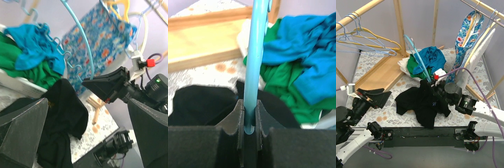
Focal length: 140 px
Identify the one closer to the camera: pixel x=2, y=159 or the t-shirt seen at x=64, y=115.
pixel x=2, y=159

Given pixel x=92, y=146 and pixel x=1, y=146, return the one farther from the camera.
pixel x=92, y=146

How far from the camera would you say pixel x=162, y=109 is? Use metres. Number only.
0.389

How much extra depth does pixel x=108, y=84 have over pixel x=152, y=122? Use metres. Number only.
0.282

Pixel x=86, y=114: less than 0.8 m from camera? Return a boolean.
true

